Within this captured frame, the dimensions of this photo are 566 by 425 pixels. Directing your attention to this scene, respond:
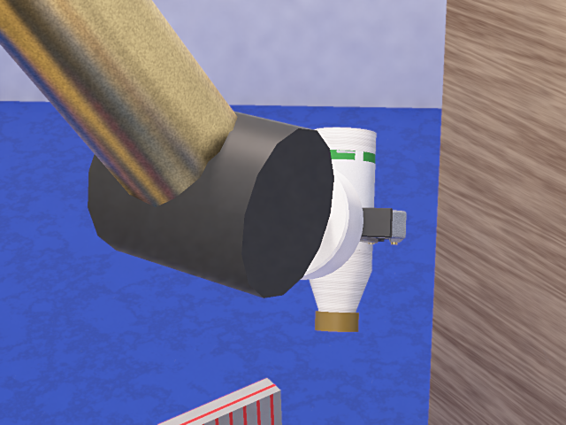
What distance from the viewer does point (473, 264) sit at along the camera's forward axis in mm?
1806

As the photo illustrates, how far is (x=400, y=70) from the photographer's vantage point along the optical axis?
3.747 metres

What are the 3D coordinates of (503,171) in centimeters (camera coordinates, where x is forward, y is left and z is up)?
(167.5, -33.6, 6.3)

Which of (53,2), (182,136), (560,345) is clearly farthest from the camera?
(560,345)

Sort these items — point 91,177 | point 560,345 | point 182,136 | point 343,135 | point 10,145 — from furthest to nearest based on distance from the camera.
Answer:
1. point 10,145
2. point 560,345
3. point 343,135
4. point 91,177
5. point 182,136

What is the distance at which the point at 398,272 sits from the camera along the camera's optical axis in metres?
2.877

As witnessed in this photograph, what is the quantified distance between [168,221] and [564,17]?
114.0 cm

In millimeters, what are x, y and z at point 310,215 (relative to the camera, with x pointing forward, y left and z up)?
(483, -12, -1)

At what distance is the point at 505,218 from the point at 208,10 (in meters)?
2.212

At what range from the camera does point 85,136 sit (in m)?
0.440

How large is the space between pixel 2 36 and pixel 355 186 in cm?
36.8

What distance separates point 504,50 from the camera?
5.236 ft

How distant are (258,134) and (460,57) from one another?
1281 mm

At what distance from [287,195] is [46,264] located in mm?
2589

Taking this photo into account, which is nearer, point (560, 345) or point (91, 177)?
point (91, 177)

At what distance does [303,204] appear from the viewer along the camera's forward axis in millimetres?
474

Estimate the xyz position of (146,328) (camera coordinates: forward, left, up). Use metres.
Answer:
(2.685, 0.333, -0.284)

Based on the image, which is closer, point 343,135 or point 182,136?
point 182,136

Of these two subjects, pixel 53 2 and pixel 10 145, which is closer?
pixel 53 2

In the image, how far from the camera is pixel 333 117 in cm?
375.7

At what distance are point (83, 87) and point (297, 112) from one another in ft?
11.176

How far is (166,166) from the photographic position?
0.441 m

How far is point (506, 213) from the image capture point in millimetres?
1699
